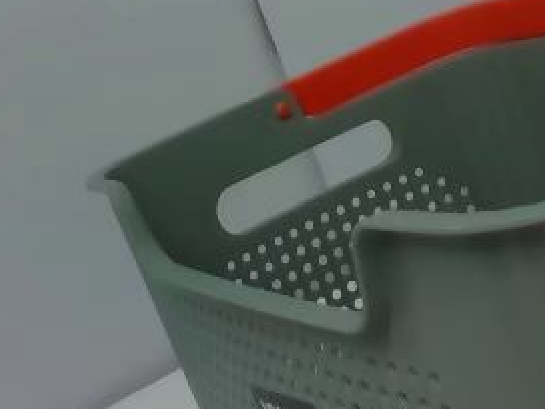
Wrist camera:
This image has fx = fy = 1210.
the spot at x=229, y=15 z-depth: 0.901 m.
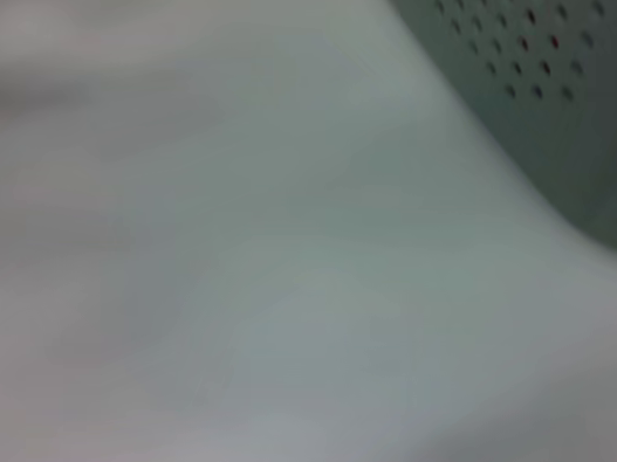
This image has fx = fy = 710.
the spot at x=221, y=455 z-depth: 0.217 m.
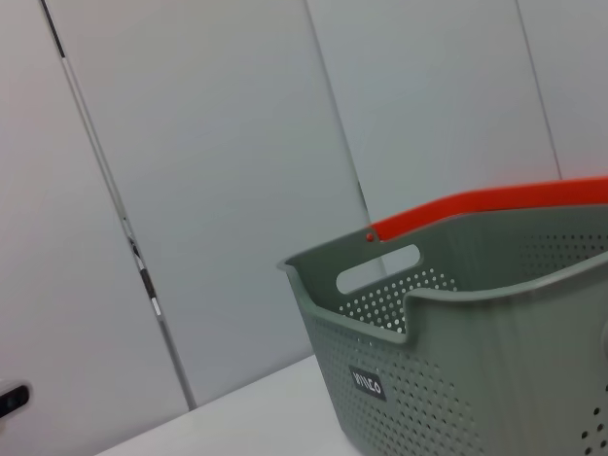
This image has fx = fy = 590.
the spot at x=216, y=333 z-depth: 0.853 m.
